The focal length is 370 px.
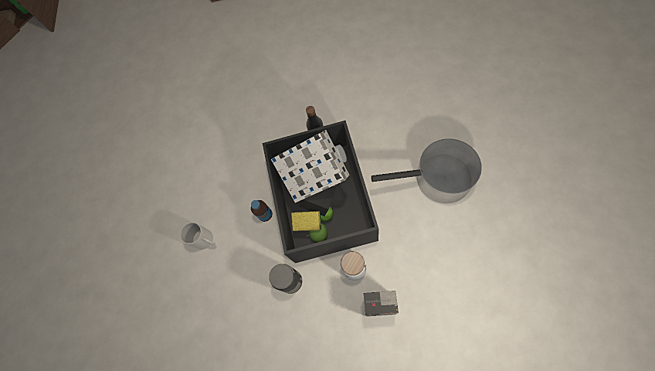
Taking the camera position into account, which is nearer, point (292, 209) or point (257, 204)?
point (257, 204)

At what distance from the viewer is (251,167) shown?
56.63 inches

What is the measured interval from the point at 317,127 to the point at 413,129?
0.388m

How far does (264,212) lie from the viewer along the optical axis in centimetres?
128.0

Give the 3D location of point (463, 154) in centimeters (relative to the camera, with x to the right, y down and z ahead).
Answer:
(48.2, -11.1, 130.3)

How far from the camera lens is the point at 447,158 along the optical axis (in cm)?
135.1

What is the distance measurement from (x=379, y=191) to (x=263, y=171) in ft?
1.497

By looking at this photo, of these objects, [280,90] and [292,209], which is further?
[280,90]

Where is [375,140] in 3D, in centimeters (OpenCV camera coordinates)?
(18.3, -17.5, 141.6)

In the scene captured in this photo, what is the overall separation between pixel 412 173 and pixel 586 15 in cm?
105.6

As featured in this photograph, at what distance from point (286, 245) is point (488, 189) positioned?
0.731 metres

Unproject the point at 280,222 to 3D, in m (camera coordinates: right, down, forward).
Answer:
(-0.148, 0.116, 1.165)

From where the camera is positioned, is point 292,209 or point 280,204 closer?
point 280,204

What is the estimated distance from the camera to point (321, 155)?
1113mm

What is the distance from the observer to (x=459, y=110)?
1.418 meters

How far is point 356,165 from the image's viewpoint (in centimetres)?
120.4

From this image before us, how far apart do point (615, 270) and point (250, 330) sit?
118.4 cm

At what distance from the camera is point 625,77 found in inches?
54.55

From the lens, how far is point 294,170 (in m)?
1.157

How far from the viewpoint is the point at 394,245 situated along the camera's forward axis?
126.5cm

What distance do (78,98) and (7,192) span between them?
491mm
